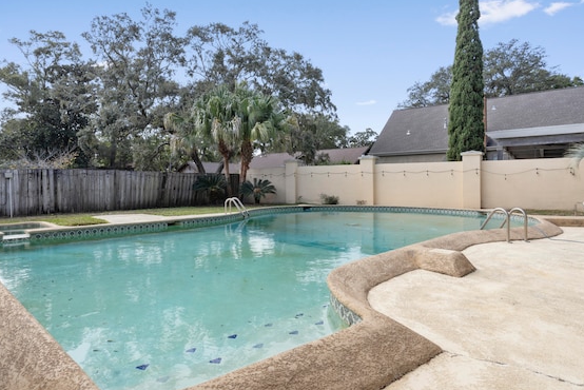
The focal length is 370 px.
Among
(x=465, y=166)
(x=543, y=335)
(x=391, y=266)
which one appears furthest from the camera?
(x=465, y=166)

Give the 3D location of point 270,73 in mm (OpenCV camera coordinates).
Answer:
(-1141, -6346, 19274)

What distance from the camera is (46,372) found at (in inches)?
70.1

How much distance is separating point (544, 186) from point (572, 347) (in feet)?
42.6

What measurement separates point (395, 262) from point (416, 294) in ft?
2.92

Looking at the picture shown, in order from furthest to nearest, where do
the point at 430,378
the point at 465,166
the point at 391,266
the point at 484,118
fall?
the point at 484,118 > the point at 465,166 > the point at 391,266 > the point at 430,378

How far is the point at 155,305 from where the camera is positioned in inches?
165

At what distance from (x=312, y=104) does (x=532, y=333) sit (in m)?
18.5

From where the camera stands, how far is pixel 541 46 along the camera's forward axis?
86.7 feet

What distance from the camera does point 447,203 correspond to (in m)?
15.0

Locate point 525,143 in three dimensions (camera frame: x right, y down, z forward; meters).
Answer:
(9.29, -2.04, 15.16)

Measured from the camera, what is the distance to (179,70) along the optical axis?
18526 millimetres

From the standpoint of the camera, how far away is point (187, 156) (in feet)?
74.2

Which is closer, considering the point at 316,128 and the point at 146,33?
the point at 146,33

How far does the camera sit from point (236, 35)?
18.6 meters

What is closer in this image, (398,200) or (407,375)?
(407,375)

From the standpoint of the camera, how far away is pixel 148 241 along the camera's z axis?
26.8 feet

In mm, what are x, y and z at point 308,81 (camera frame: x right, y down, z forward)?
(866, -6136, 20106)

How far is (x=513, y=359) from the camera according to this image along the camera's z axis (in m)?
2.35

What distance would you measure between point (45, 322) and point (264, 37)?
18.1m

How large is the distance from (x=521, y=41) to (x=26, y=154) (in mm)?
33484

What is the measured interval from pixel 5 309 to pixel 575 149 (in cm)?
1609

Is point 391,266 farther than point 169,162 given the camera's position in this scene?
No
